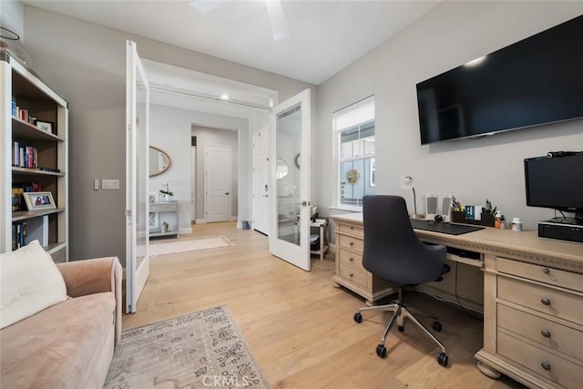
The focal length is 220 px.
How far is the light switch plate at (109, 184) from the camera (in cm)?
257.8
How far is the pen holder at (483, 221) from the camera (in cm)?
185.4
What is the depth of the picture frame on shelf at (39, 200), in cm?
198.9
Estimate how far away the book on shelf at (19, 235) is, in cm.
177.0
